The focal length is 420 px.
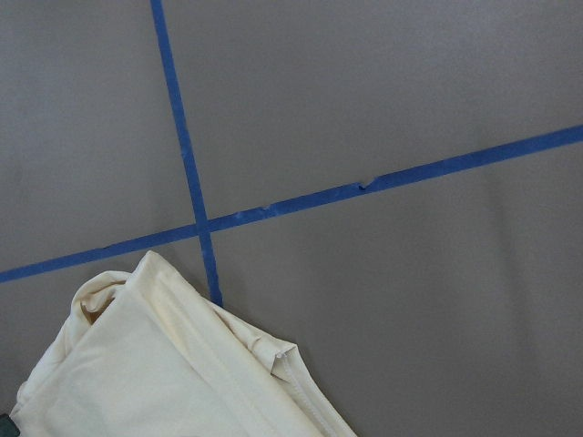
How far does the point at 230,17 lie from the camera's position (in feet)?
1.07

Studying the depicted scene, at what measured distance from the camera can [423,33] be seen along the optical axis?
0.28m

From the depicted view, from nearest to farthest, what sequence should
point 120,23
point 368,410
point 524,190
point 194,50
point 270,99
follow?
point 524,190
point 368,410
point 270,99
point 194,50
point 120,23

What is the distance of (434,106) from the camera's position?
0.28 meters

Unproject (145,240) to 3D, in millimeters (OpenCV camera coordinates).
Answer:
(-120, 19, 343)

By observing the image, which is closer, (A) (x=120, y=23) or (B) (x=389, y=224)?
(B) (x=389, y=224)

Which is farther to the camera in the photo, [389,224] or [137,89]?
[137,89]

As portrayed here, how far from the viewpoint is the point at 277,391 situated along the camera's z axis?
0.30 meters

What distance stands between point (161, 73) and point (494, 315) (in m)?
0.30

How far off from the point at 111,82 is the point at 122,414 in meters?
0.28

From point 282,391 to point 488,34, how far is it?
0.915 ft

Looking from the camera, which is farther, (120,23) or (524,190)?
(120,23)

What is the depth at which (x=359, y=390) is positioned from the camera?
0.29 m

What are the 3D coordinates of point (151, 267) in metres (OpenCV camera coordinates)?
(-0.106, 0.038, 0.316)

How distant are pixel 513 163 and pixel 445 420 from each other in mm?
171

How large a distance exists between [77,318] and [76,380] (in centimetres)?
5.4

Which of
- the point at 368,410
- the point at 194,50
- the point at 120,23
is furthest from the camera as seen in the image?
the point at 120,23

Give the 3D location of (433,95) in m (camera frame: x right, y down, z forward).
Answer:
(0.093, -0.081, 0.280)

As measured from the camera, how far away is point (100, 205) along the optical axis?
357 millimetres

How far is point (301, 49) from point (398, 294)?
18.8 centimetres

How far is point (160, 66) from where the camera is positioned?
343 millimetres

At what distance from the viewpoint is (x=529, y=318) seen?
26.2 centimetres

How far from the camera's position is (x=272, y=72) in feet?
1.03
